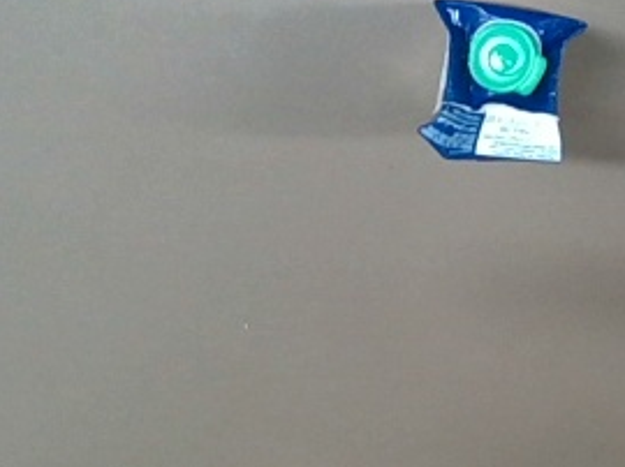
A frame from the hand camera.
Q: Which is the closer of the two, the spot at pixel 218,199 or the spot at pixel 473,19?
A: The spot at pixel 473,19.
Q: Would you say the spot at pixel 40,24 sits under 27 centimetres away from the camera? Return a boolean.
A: False
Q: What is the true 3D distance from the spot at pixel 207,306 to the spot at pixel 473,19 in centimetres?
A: 33.7 centimetres.
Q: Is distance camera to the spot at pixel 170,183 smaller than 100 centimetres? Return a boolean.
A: True
